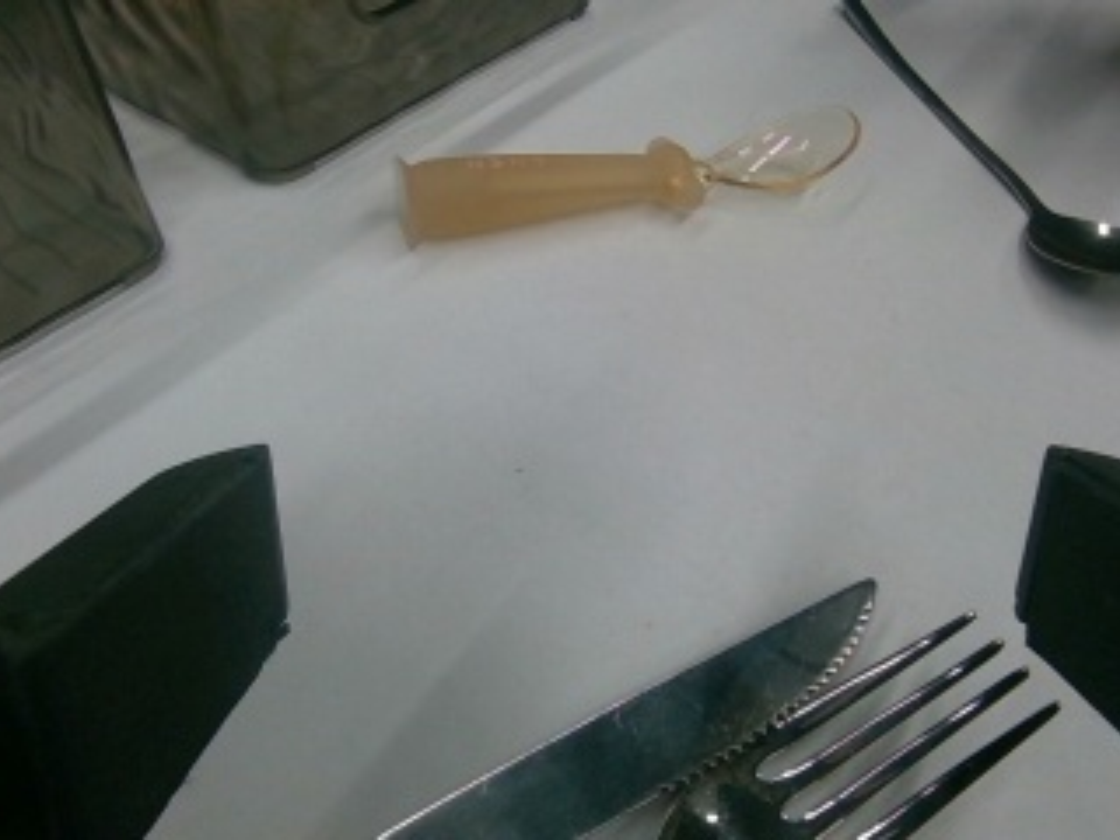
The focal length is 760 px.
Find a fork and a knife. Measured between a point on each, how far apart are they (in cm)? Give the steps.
Fork: pixel (736, 799), depth ≈ 11.5 cm
Knife: pixel (603, 768), depth ≈ 11.7 cm
Difference in the image plane ≈ 2.1 cm
Depth difference = 11.7 - 11.5 = 0.2 cm
Total distance = √(difference in the image plane² + depth difference²) = √(2.1² + 0.2²) = 2.1 cm
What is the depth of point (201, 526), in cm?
7.4
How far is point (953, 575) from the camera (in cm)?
14.8
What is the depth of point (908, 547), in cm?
15.1
